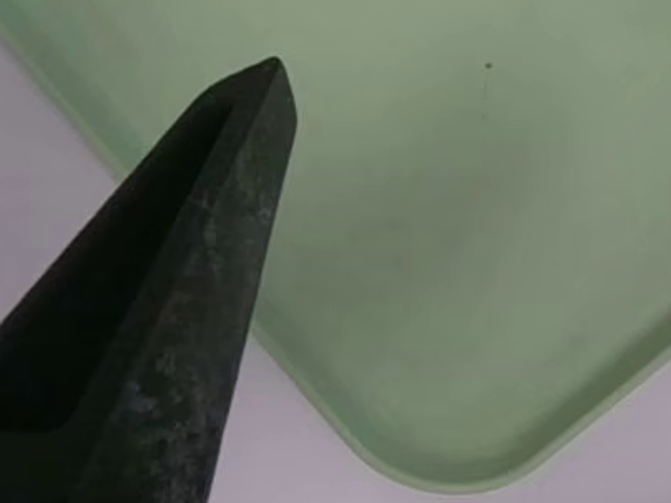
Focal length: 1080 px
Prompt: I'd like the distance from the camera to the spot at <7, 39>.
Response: 29.6 cm

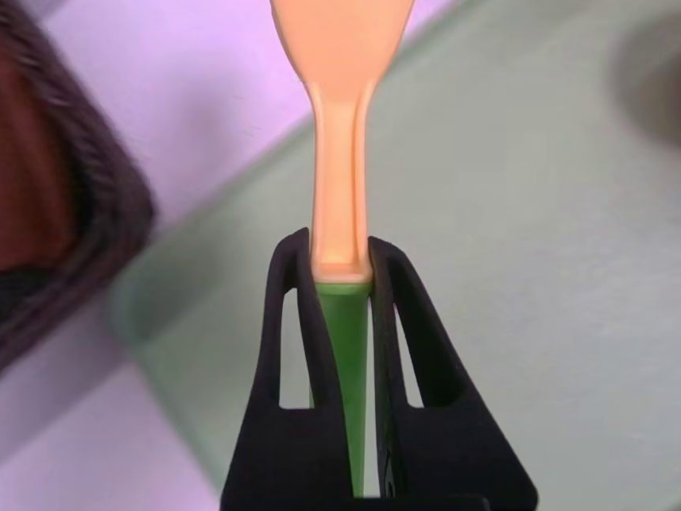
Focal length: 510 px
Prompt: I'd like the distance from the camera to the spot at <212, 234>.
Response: 29.0 cm

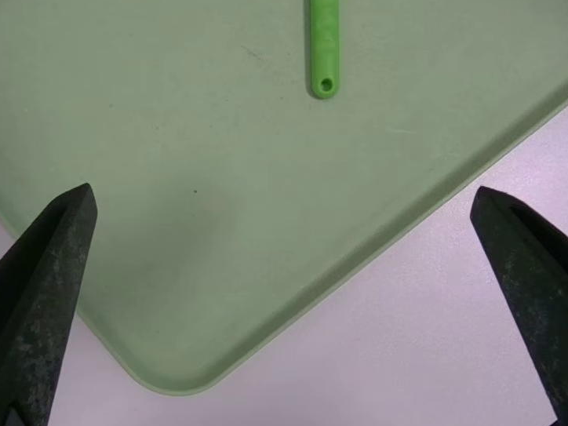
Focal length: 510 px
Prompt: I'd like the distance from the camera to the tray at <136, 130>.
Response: 26.8 cm

